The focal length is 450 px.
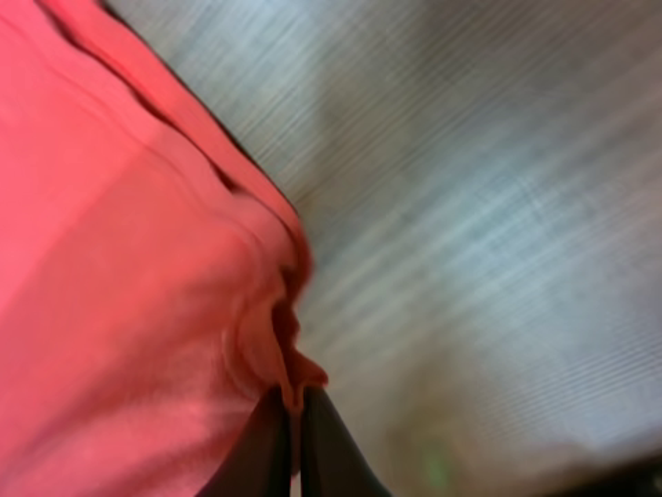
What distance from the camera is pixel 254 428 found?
0.072 m

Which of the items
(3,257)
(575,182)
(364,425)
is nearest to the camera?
(575,182)

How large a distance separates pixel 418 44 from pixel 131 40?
9.5 centimetres

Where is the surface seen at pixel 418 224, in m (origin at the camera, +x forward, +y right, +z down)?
(0.176, 0.033, -0.009)

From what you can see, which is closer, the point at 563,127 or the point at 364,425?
the point at 563,127

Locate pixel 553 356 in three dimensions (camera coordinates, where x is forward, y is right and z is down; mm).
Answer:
(208, 99, 48)

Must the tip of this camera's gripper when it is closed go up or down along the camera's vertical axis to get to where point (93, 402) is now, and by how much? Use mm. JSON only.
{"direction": "down", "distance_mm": 49}

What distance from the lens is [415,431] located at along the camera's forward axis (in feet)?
0.789

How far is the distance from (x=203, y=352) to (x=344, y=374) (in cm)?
6.9

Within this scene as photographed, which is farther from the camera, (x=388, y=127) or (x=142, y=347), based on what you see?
(x=142, y=347)

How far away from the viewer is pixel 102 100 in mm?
155

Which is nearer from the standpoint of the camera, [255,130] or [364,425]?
[255,130]

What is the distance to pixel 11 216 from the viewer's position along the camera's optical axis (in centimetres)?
18.2

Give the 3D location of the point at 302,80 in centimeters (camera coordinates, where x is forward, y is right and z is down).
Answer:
(15.0, -1.0, -5.6)

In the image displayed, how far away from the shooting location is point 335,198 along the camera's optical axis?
0.172m

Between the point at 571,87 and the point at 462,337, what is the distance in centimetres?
10.9

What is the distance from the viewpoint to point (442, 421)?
23.5 cm

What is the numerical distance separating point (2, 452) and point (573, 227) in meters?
0.331

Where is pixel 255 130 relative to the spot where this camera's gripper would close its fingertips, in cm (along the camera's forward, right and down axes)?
(6.4, -1.9, -7.7)

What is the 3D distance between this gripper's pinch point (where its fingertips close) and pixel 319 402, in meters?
0.015

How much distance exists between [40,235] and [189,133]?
0.289 feet

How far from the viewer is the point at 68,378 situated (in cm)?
22.5

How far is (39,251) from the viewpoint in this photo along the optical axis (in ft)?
0.625

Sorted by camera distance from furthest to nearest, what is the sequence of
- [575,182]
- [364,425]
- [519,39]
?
[364,425]
[575,182]
[519,39]

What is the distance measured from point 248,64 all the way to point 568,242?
135mm

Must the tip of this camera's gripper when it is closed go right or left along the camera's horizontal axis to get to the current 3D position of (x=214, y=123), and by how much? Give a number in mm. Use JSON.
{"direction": "left", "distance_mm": 34}

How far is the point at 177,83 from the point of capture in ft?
0.496
